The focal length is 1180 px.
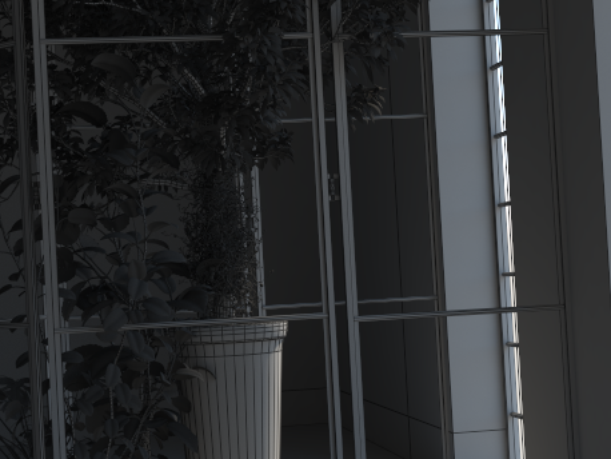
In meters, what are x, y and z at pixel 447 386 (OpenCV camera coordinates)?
(0.86, 0.96, 7.24)

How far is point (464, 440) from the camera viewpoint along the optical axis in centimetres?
719

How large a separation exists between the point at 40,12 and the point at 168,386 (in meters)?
1.64

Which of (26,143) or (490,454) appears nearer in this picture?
(26,143)

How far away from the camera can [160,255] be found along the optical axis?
14.8ft

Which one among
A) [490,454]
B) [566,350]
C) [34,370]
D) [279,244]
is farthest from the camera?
[279,244]

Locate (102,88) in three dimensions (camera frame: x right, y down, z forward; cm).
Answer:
(-100, -69, 578)

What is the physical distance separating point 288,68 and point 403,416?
4158 millimetres

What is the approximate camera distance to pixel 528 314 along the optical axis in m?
5.33

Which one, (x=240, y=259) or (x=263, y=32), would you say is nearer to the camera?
(x=263, y=32)

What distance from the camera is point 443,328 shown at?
286 inches

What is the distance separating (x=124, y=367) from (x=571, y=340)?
6.72ft

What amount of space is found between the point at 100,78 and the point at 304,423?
239 inches

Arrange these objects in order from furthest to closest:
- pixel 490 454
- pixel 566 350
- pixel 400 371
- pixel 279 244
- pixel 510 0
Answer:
pixel 279 244 > pixel 400 371 > pixel 490 454 > pixel 510 0 > pixel 566 350

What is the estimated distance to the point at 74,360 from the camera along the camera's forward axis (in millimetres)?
4872

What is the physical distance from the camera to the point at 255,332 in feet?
17.5

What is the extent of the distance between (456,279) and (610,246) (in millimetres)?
2729

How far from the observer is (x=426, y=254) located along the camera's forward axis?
298 inches

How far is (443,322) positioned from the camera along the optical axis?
286 inches

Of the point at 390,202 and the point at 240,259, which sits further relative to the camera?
the point at 390,202

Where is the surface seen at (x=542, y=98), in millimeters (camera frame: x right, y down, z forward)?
(1001, -556, 5080)

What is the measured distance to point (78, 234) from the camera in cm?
549

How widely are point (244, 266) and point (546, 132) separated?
1.52 meters
